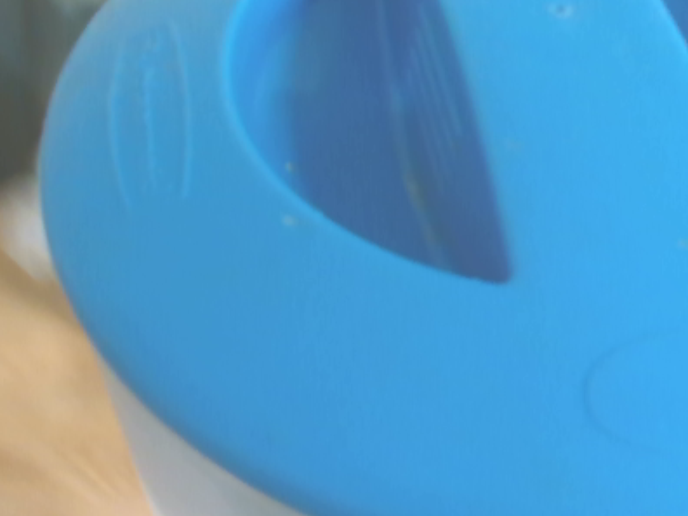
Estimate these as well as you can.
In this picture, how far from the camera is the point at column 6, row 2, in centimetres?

About 58.4 cm

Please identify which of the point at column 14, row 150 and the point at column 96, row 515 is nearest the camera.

The point at column 96, row 515

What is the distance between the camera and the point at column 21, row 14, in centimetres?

About 58.9 cm

